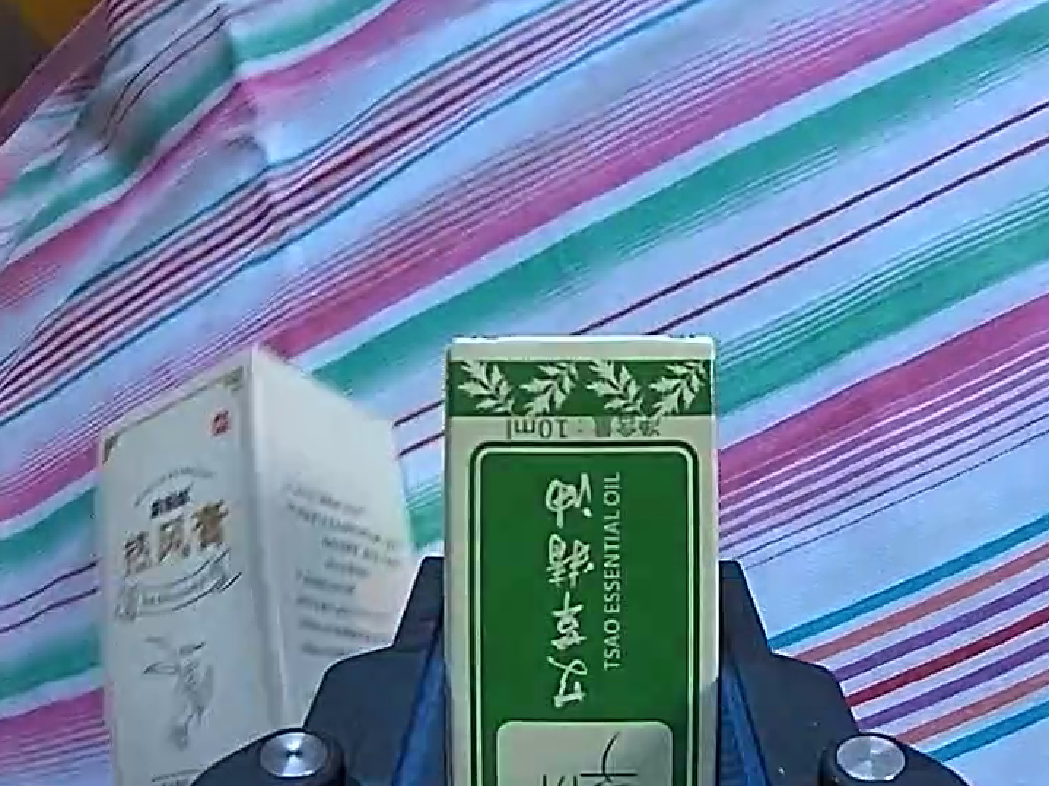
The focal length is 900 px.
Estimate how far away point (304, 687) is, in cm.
14.0
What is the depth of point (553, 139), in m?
0.222
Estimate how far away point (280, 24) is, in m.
0.284
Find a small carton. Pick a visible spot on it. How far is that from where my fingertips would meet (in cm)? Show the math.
Where the fingertips would meet: at (582, 594), depth ~ 12.9 cm
Small carton: at (577, 445), depth ~ 10.1 cm
Ahead = object depth - fingertip depth = 10.1 - 12.9 = -2.8 cm
Right of the fingertips ~ -0.1 cm
Down from the fingertips ~ -2.5 cm
Distance = sqrt(ahead**2 + right**2 + down**2) = sqrt((-2.8)**2 + (-0.1)**2 + (-2.5)**2) = 3.8 cm
